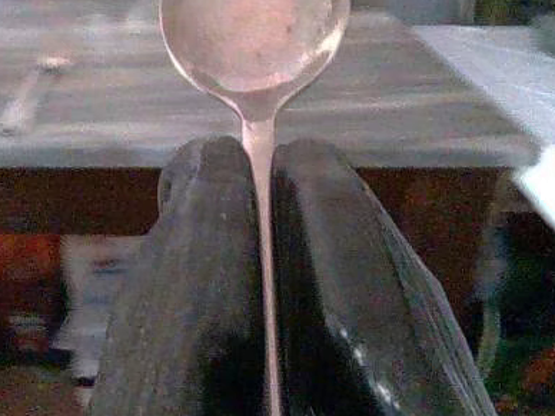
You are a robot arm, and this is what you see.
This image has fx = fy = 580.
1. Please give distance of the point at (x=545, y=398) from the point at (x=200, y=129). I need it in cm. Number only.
90
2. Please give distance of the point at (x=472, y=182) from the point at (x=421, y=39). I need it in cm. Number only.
25
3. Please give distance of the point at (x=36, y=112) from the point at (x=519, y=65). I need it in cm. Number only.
43
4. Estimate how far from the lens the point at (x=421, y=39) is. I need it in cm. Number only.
60
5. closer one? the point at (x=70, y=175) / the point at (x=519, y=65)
point at (x=70, y=175)
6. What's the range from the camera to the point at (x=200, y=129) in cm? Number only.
38
